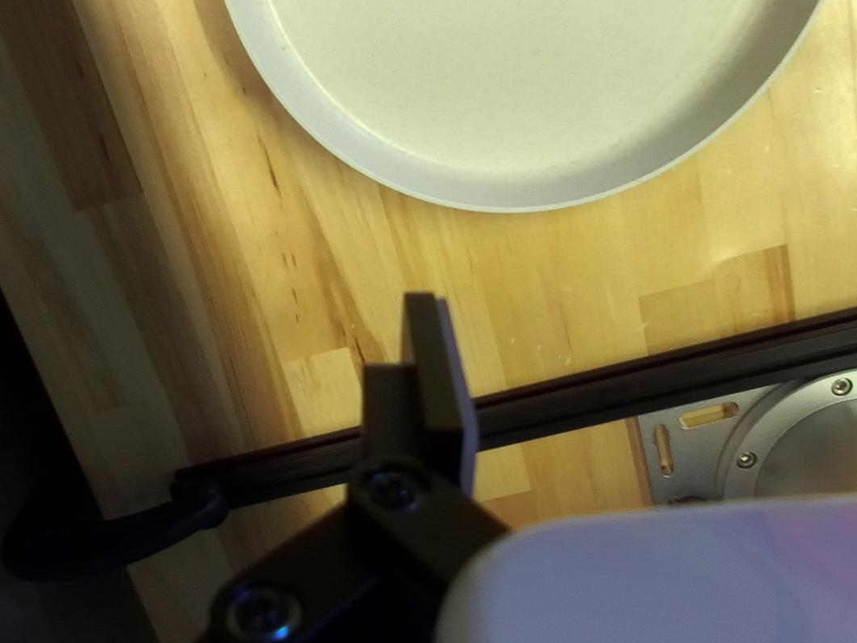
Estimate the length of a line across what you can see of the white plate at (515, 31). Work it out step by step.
Actual size ≈ 22.5 cm
Edges: (244, 43), (795, 43)
Apparent size = 795 - 244 = 551 px
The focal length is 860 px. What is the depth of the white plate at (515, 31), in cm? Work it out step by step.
Depth = focal length · actual size / apparent size = 860 · 22.5 / 551 = 35.1 cm
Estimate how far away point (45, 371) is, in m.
0.43
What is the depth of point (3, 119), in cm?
38.5
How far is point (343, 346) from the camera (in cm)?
41.9
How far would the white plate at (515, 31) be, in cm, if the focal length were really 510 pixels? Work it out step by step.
Depth = focal length · actual size / apparent size = 510 · 22.5 / 551 = 20.8 cm
